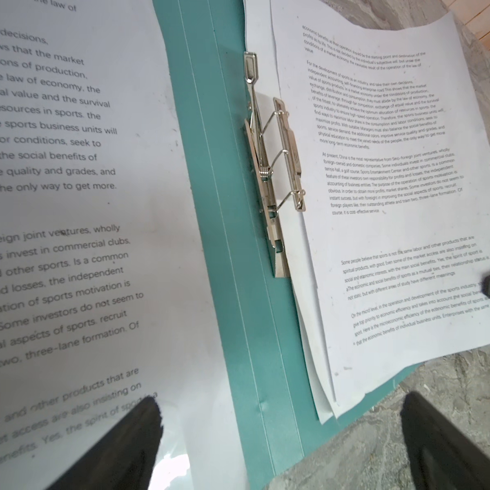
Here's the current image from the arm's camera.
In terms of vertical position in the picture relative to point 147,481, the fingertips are further up.
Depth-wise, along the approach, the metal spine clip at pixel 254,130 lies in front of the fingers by 0.134 m.
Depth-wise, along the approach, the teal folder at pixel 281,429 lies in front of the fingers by 0.042 m.
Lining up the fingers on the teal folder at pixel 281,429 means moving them 0.002 m right and 0.078 m down.
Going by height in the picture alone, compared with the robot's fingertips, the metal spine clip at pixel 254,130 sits higher.
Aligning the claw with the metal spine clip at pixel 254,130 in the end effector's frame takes 0.015 m left and 0.073 m up.
